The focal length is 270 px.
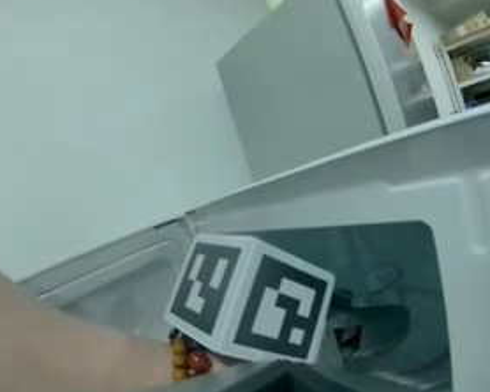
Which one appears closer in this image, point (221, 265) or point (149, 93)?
point (221, 265)

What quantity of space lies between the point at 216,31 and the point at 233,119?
1.436ft

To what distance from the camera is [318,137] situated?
0.68 metres

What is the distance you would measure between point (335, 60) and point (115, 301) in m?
0.64

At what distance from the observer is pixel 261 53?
2.451ft

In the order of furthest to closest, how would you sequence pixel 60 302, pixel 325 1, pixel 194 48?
pixel 194 48
pixel 325 1
pixel 60 302

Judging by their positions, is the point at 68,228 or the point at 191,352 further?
the point at 68,228

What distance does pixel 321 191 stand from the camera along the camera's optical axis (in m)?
0.13

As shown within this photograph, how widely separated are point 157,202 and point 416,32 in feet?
8.90

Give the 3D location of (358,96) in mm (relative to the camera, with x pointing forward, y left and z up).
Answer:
(562, -253, 235)

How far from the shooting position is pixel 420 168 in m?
0.08

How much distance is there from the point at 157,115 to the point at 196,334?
0.87 metres

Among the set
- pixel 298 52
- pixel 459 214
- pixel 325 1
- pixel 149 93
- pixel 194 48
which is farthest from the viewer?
pixel 194 48

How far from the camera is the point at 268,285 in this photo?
0.470ft

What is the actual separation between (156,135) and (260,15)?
786 millimetres

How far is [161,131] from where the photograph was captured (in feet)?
2.92

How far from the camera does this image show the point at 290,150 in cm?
77.4

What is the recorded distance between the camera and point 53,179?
727mm

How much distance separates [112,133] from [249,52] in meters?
0.49

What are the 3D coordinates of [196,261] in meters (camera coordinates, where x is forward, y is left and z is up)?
(0.178, 0.033, -0.044)

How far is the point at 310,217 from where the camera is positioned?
13.9 centimetres

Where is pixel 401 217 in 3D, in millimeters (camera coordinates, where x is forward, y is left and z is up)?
(91, -59, -8)

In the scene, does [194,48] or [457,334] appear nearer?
[457,334]
